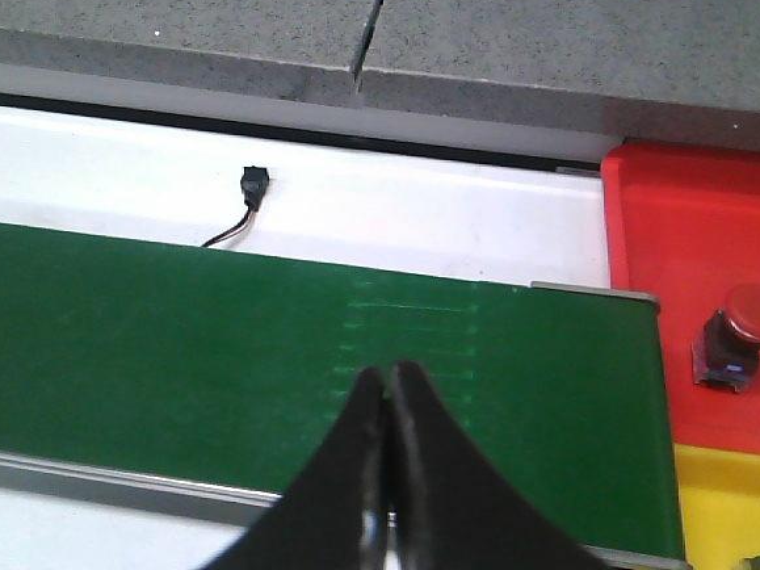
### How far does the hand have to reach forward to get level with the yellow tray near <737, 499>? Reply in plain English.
Only counting the approach direction, the yellow tray near <737, 499> is forward of the fingertip plane by 19.8 cm.

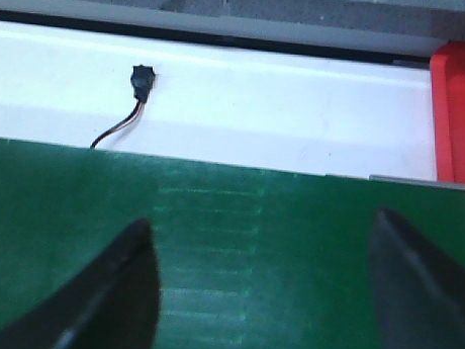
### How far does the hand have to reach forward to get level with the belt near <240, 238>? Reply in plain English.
Only counting the approach direction, the belt near <240, 238> is forward of the fingertip plane by 19.4 cm.

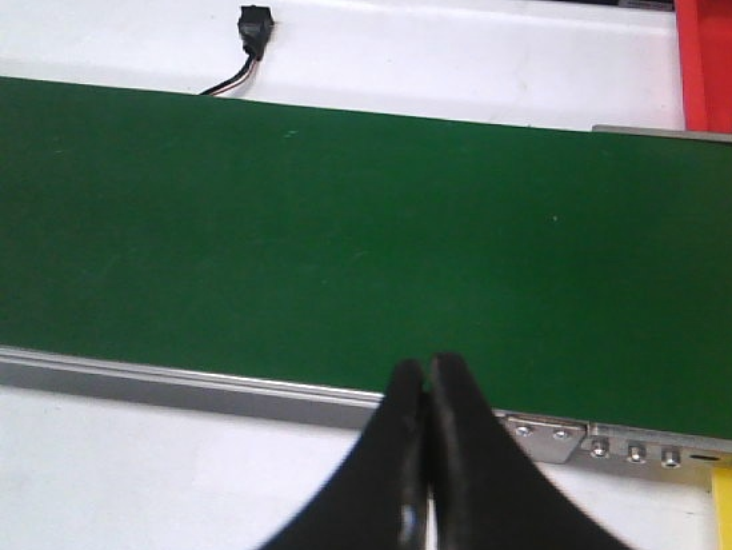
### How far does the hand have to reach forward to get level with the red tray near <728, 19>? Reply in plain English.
Only counting the approach direction, the red tray near <728, 19> is forward of the fingertip plane by 37.5 cm.

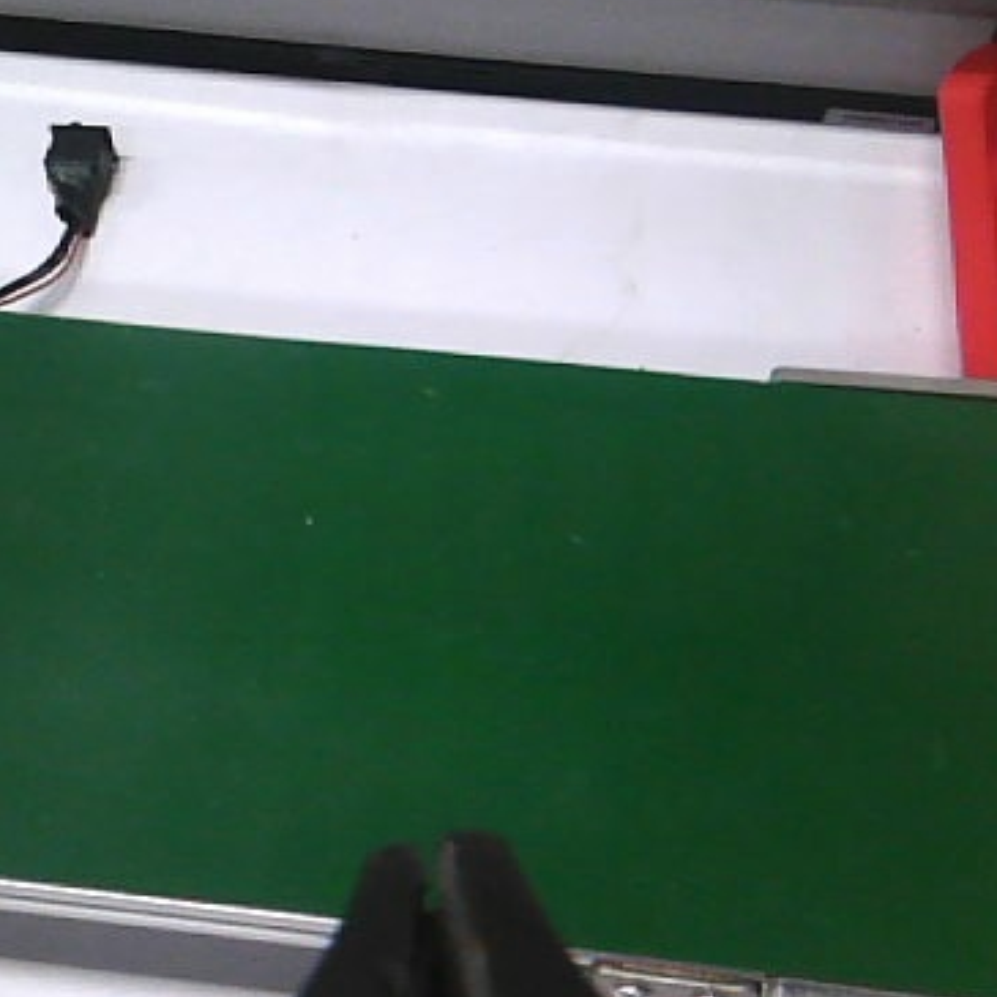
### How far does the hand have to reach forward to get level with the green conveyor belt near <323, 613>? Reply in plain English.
Only counting the approach direction, the green conveyor belt near <323, 613> is forward of the fingertip plane by 18.6 cm.

